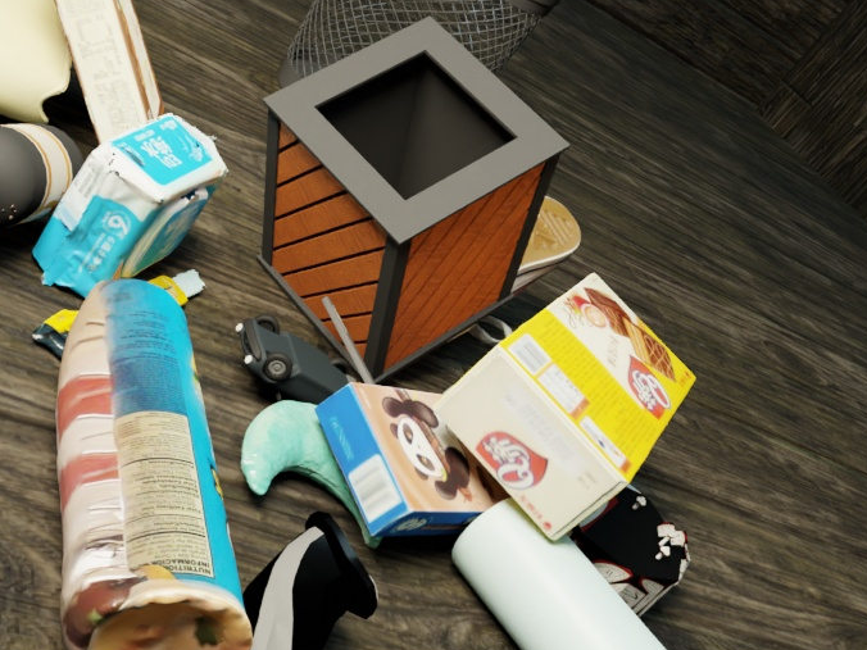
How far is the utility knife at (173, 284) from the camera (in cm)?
74.1
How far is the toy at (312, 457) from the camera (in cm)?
70.5
